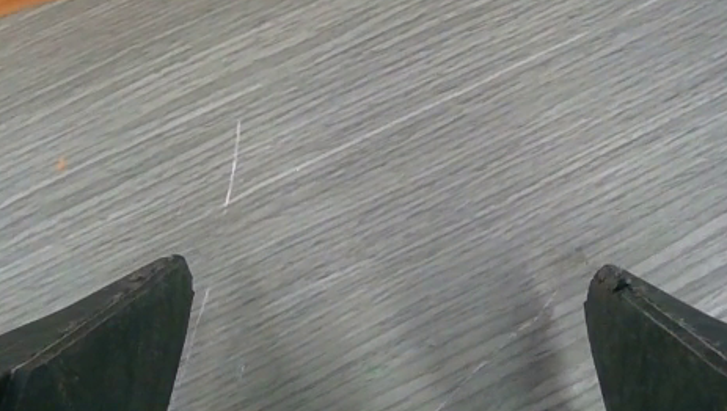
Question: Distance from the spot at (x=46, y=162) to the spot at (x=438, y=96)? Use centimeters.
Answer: 12.2 cm

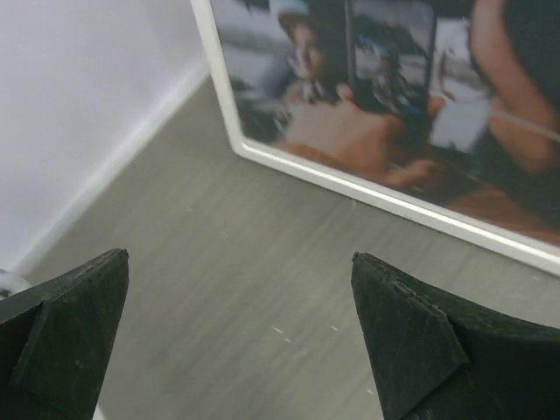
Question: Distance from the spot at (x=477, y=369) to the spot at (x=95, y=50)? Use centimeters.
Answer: 56.3 cm

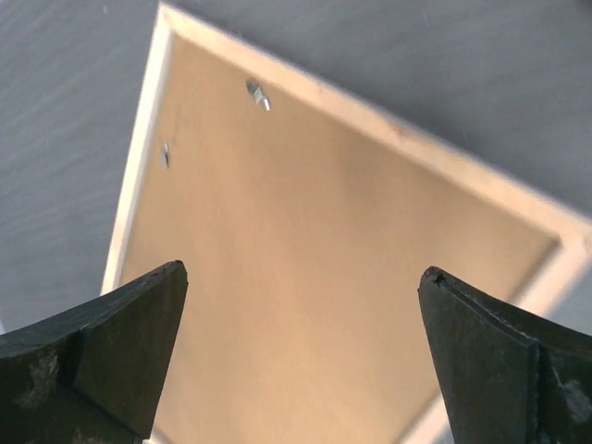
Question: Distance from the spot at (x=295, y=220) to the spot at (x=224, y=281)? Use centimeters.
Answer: 9.8 cm

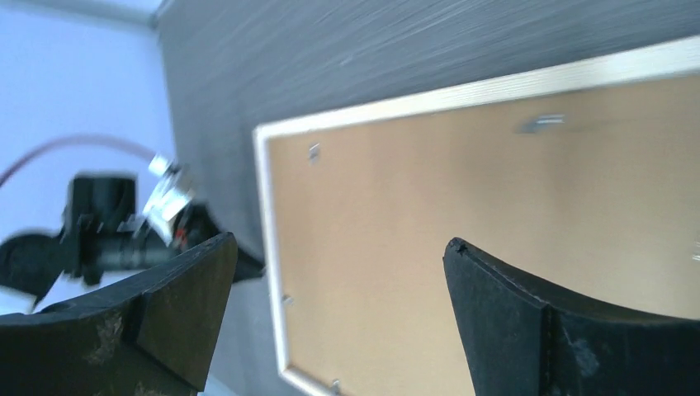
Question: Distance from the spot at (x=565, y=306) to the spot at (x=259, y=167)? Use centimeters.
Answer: 43.7 cm

